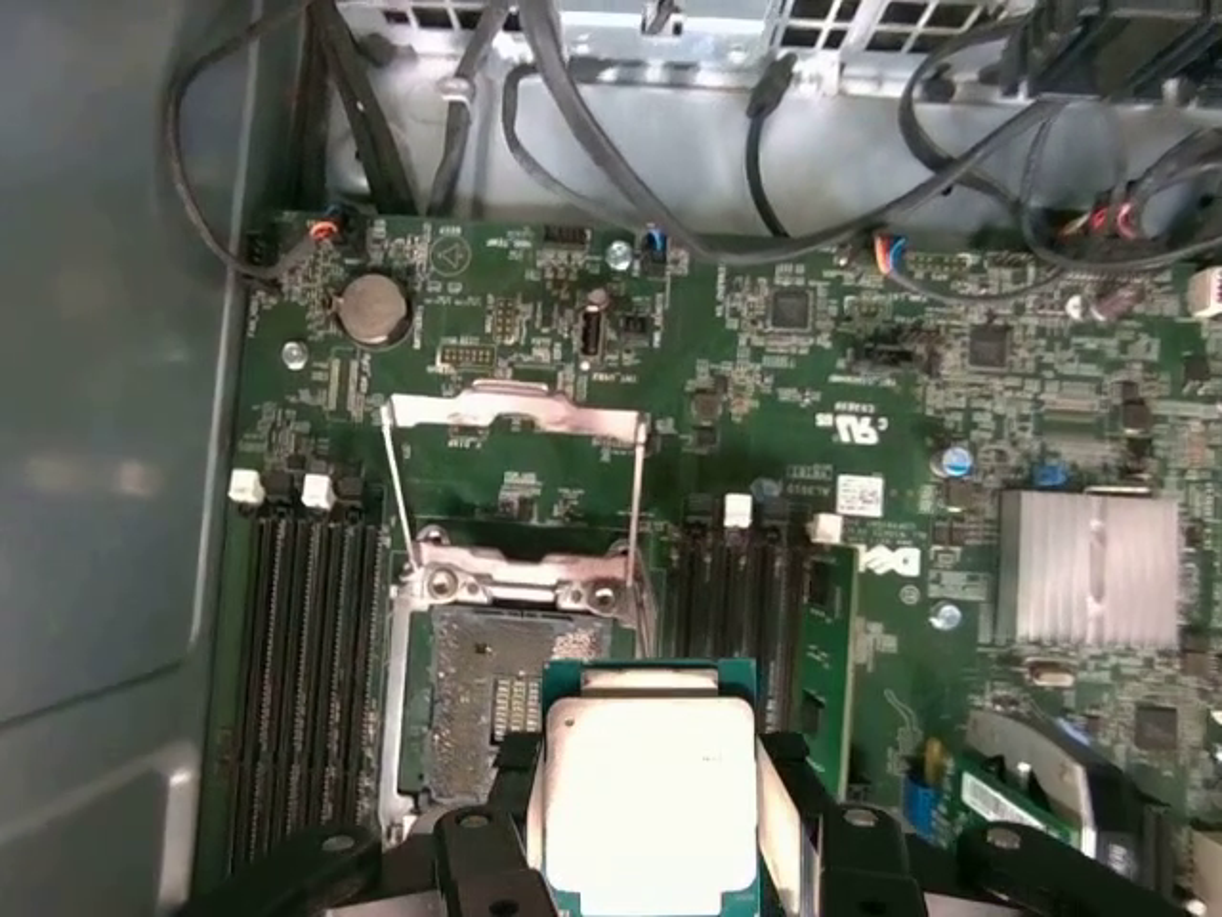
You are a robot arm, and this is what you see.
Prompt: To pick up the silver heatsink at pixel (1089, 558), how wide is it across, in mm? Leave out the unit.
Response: 46

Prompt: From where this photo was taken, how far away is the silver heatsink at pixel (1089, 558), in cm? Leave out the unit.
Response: 20.6

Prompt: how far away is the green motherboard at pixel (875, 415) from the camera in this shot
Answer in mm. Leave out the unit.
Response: 221

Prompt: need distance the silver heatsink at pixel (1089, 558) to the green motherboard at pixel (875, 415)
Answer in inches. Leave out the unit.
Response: 2.7

